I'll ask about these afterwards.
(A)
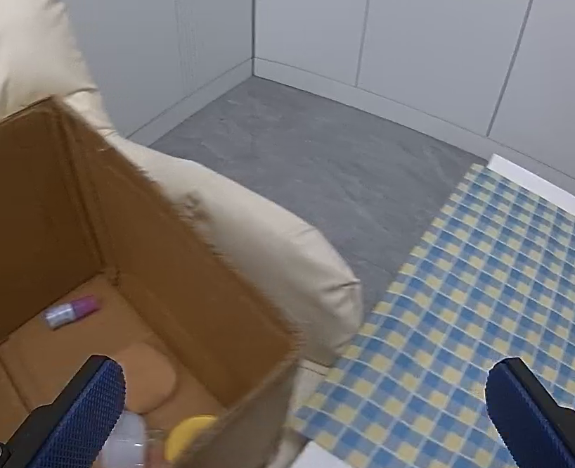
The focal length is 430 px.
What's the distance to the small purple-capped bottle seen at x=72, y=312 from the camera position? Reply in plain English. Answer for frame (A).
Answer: Its depth is about 385 millimeters.
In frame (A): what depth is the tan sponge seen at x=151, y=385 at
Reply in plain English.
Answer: That's 348 millimeters.
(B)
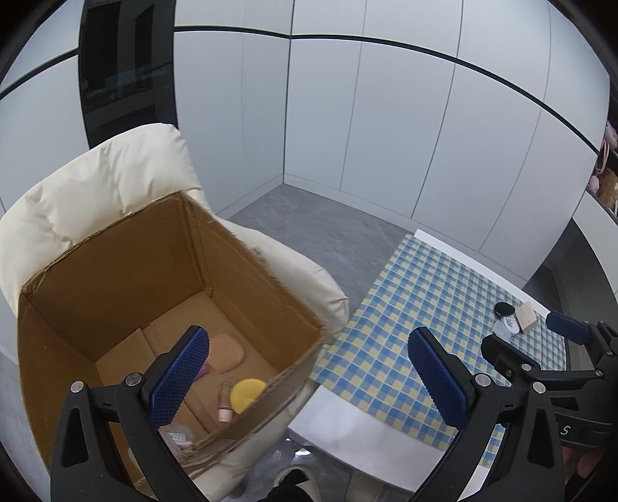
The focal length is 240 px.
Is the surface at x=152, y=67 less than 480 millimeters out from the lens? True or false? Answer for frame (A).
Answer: False.
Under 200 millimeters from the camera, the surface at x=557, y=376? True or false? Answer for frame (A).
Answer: False.
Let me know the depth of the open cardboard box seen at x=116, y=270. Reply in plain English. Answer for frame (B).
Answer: The open cardboard box seen at x=116, y=270 sits about 256 millimeters away.
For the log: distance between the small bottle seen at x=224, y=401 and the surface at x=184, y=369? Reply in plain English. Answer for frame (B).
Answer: It comes to 255 millimeters.
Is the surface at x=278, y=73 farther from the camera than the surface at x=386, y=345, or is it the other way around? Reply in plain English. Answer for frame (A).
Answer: Looks like the surface at x=278, y=73.
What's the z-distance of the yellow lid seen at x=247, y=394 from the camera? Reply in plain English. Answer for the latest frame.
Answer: About 255 millimeters.
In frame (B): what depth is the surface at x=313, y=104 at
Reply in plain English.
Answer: Estimated at 1148 millimeters.
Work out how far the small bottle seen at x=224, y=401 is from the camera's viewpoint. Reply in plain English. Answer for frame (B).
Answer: Maybe 275 millimeters.
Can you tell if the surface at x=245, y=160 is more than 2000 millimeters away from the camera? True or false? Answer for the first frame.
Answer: False.
